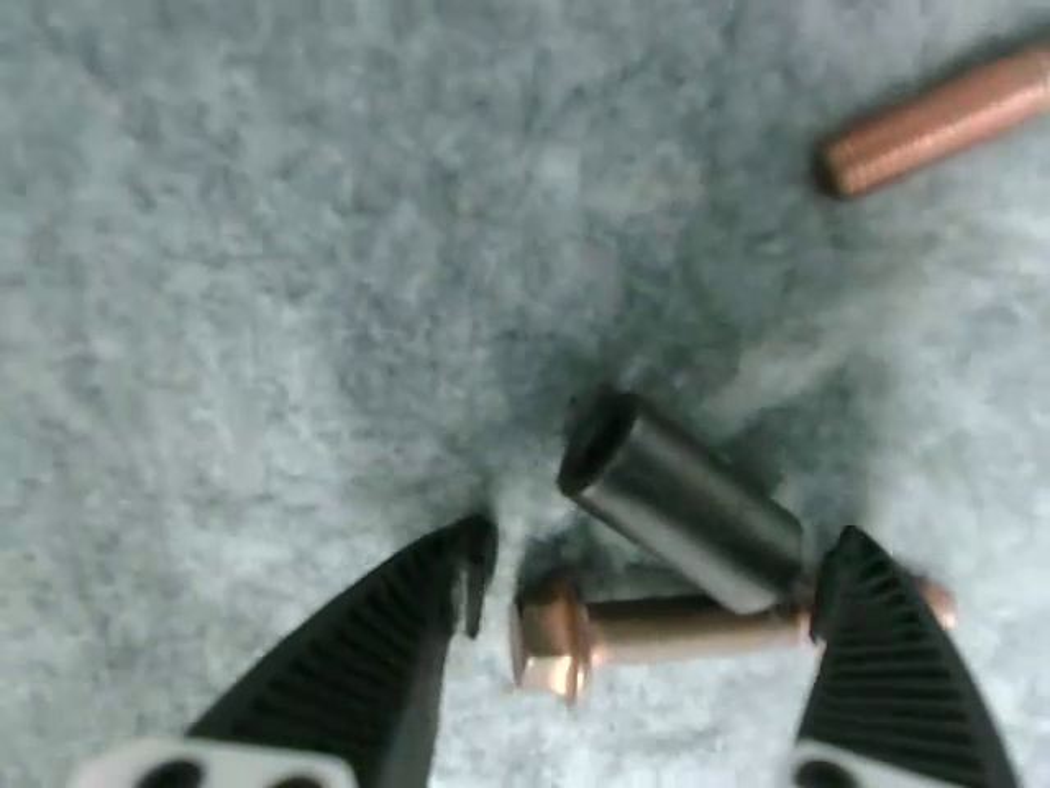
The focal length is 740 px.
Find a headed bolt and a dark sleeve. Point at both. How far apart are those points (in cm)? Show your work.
Headed bolt: pixel (632, 627), depth: about 10.9 cm
Dark sleeve: pixel (681, 493), depth: about 9.7 cm
Gap in the image plane: about 2.2 cm
Depth gap = 10.9 - 9.7 = 1.2 cm
Total distance = sqrt(gap in the image plane^2 + depth gap^2) = sqrt(2.2^2 + 1.2^2) = 2.5 cm
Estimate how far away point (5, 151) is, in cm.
8.2
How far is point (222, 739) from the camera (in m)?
0.076
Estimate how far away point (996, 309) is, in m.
0.102
